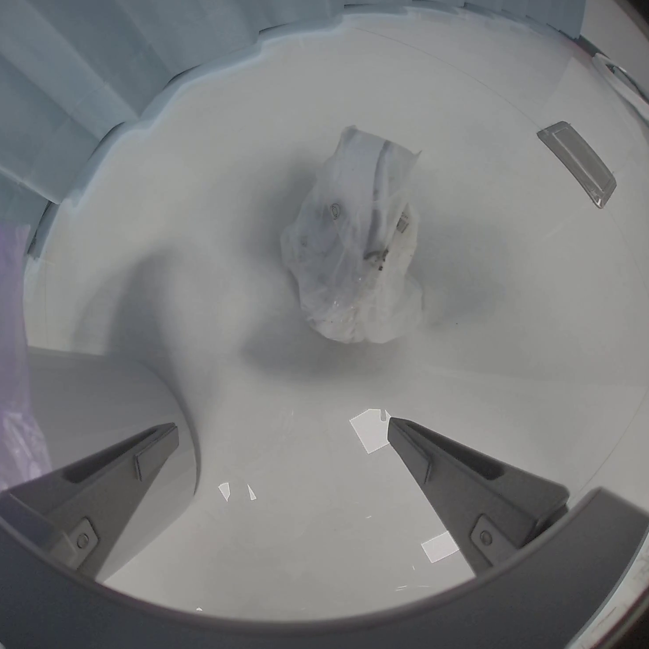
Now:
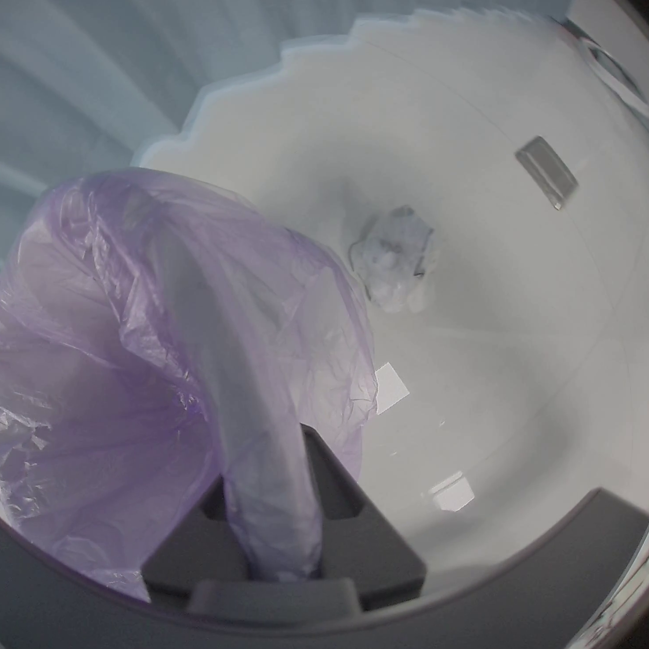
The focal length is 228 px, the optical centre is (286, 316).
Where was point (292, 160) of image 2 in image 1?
[236, 131]
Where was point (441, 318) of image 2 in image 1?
[431, 358]
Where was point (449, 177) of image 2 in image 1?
[449, 142]
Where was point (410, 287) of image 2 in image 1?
[359, 287]
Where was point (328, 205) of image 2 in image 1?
[264, 177]
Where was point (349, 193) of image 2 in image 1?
[296, 161]
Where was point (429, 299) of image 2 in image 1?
[411, 322]
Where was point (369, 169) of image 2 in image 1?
[330, 132]
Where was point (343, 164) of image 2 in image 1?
[295, 129]
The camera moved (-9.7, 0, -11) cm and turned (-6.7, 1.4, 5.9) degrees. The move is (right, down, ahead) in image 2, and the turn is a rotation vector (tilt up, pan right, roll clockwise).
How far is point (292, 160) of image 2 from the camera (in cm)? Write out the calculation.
Same point in image 1: (236, 131)
Lens distortion: too large to triangulate
Depth ≈ 30.2 cm
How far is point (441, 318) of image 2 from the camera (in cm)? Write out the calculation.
Same point in image 1: (431, 358)
Lens distortion: too large to triangulate
Depth ≈ 25.5 cm
